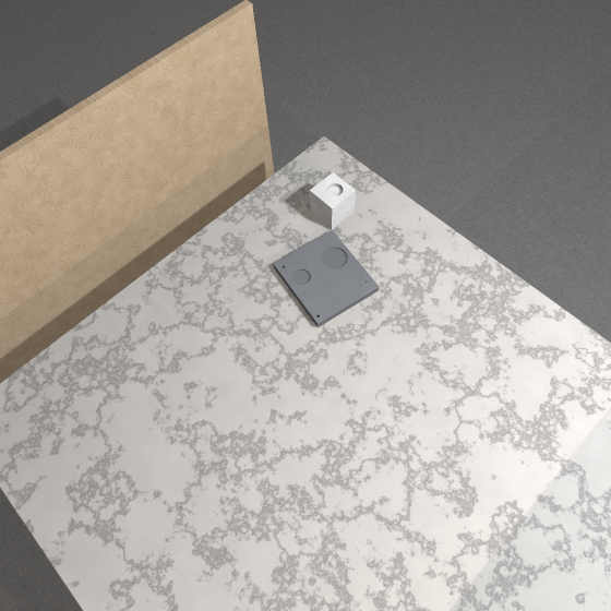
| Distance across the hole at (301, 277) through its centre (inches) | 1.5 |
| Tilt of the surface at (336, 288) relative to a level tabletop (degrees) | 0 |
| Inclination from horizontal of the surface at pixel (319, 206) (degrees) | 89 |
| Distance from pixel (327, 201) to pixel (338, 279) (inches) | 6.5 |
